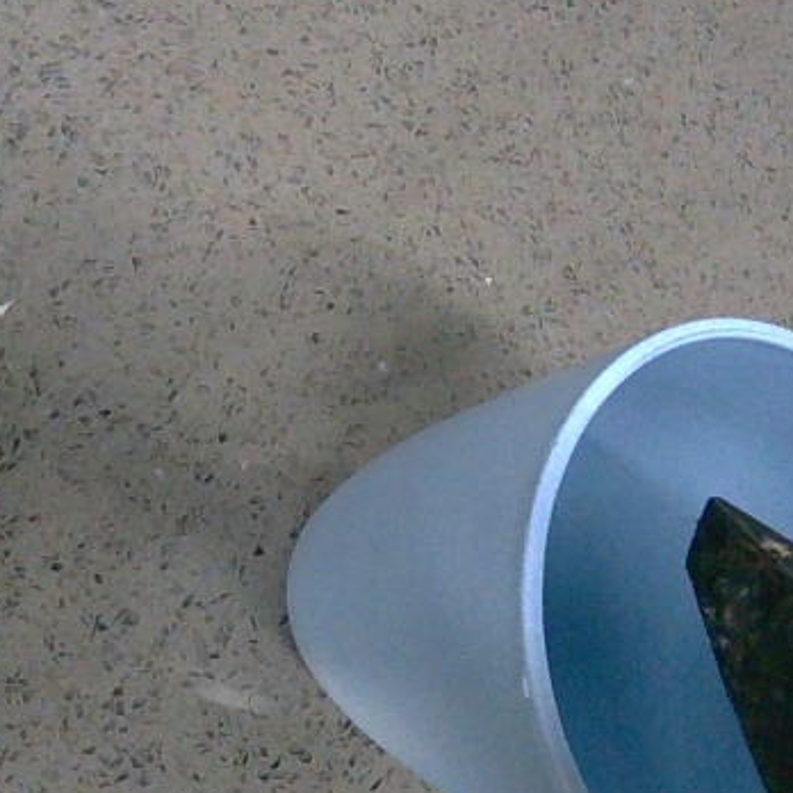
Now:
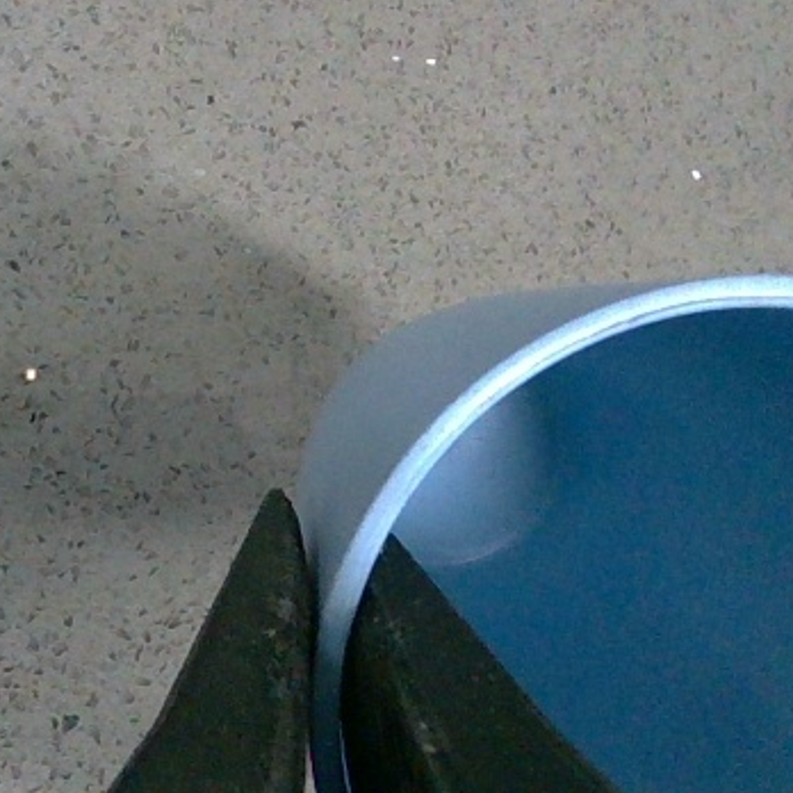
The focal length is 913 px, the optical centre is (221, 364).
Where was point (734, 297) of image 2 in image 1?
moved
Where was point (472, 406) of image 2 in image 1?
moved
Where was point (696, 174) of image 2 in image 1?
out of view
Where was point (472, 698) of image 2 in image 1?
on the gripper
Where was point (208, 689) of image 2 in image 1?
on the gripper
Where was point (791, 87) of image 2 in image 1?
out of view
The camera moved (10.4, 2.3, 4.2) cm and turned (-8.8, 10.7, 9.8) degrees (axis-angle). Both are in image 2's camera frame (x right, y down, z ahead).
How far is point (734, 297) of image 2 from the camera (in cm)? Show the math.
Same point in image 1: it moved, so can't triangulate
Estimated depth: about 7.6 cm
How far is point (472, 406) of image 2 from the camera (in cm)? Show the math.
Same point in image 1: it moved, so can't triangulate
Estimated depth: about 7.5 cm
